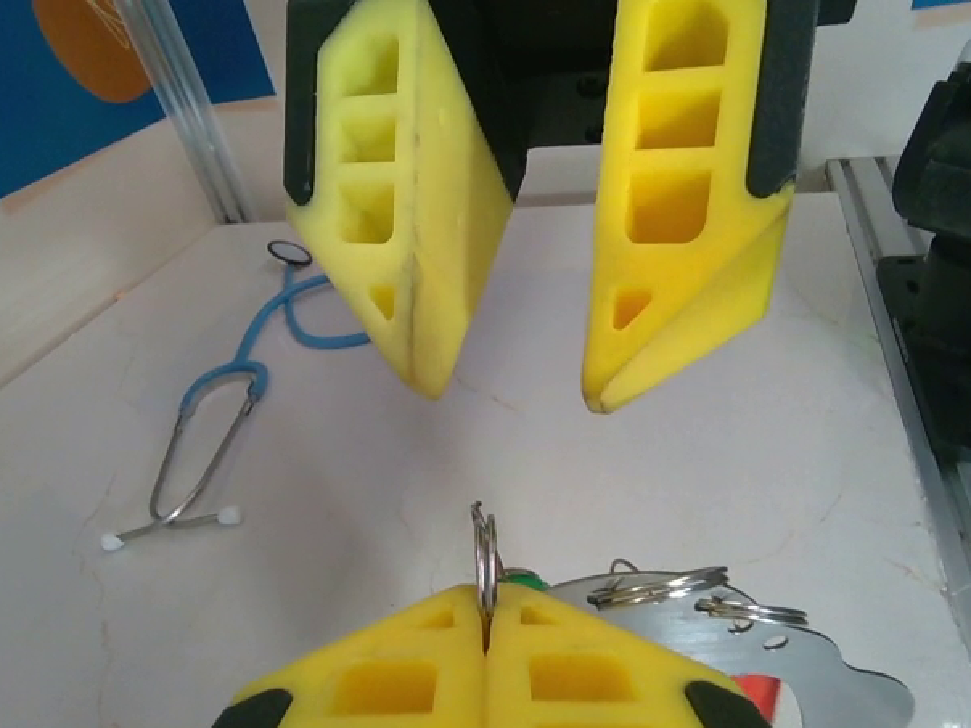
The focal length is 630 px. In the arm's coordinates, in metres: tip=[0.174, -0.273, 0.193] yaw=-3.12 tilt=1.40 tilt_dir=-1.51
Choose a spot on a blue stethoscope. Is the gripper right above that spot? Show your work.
Blue stethoscope: pixel (261, 378)
Going straight down, the gripper lands: below the image
Error right in the image ≈ -0.210 m
Error up in the image ≈ 0.342 m
Image right, in the arm's axes = (cos(yaw), sin(yaw)) = (cos(-3.12), sin(-3.12)) = (-1.000, -0.022)
Image up, in the arm's axes = (-sin(yaw), cos(yaw)) = (0.022, -1.000)
Move = error right × image right + error up × image up = -0.210 × (-1.000, -0.022) + 0.342 × (0.022, -1.000) = (0.218, -0.337) m
Goal = tip + move = (0.174, -0.273) + (0.218, -0.337) = (0.392, -0.610) m
Distance to move = √(0.218² + (-0.337)²) = 0.401 m
Lined up (within 0.02 m)? 0.401 ≥ 0.02, so no
